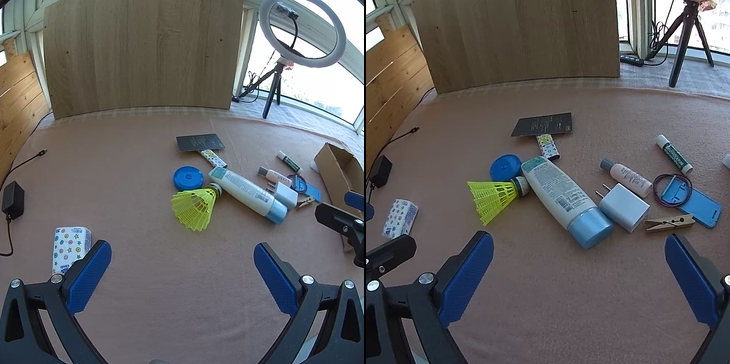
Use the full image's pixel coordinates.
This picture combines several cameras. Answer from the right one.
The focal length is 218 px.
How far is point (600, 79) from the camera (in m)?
0.43
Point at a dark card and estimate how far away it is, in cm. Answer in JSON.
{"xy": [543, 125], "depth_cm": 34.6}
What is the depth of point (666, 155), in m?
0.29
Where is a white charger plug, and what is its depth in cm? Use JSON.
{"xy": [625, 208], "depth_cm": 22.8}
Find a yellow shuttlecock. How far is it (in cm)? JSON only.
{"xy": [494, 196], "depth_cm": 24.4}
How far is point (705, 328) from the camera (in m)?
0.15
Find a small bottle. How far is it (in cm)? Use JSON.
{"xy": [628, 178], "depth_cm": 25.6}
